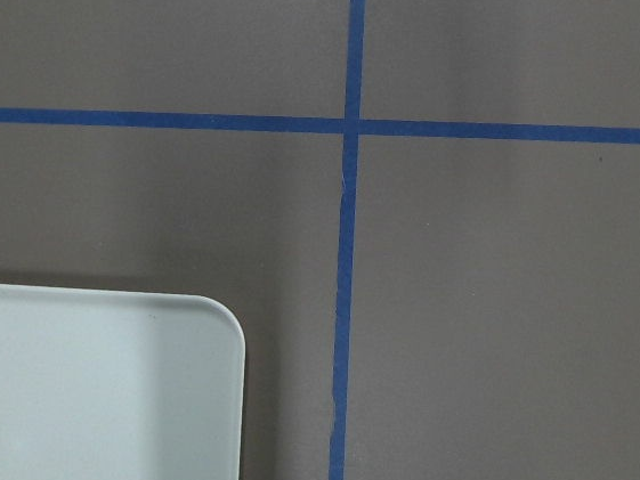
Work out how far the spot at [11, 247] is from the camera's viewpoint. 0.366 metres.
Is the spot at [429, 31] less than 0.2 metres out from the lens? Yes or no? No.
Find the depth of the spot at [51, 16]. 0.361 metres.
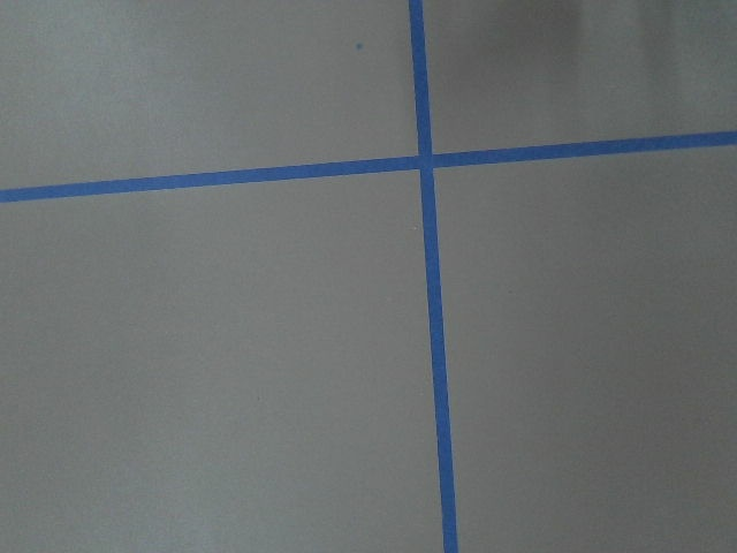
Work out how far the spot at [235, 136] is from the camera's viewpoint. 0.409 metres.
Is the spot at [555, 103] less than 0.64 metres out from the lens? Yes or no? Yes.
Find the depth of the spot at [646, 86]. 0.384 metres.
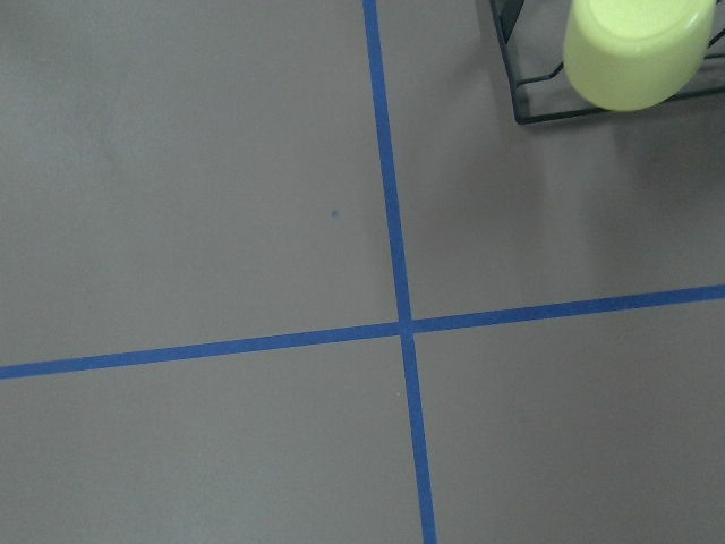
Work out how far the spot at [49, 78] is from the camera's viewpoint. 0.419 metres.
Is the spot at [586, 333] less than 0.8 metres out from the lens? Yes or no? Yes.
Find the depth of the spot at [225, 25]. 0.408 metres.
